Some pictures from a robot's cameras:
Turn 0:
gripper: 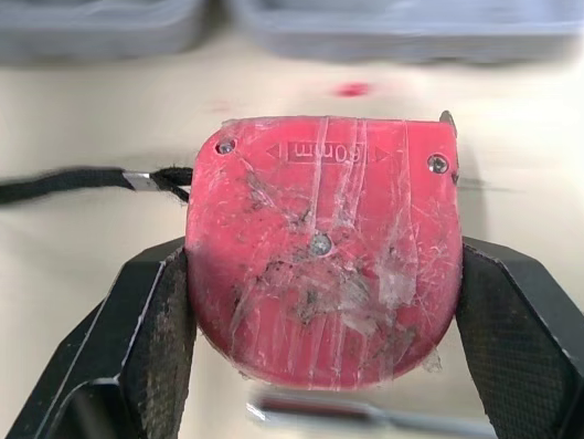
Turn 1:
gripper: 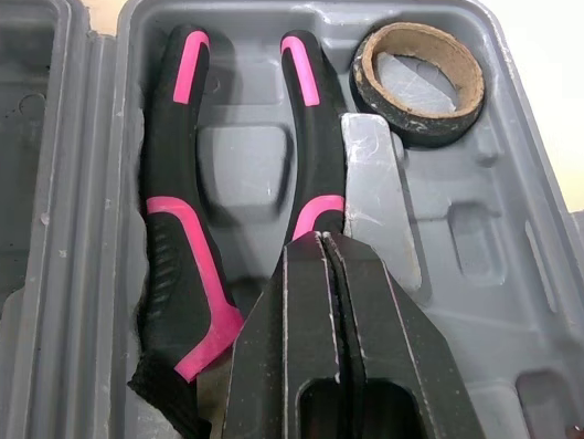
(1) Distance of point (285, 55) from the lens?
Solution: ~130 mm
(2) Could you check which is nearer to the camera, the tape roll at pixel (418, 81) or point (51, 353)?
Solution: Point (51, 353)
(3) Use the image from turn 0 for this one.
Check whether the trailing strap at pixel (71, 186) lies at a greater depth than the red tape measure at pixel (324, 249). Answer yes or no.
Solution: Yes
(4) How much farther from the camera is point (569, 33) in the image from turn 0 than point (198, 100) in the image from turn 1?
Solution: 30 mm
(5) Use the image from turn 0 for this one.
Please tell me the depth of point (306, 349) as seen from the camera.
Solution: ~83 mm
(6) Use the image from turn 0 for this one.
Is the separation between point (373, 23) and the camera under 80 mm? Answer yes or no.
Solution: No
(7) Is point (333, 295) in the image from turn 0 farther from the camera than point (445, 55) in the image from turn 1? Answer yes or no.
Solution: No
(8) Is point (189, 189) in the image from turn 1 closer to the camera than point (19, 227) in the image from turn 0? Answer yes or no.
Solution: Yes
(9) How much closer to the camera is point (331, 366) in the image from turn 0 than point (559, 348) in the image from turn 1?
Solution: 25 mm
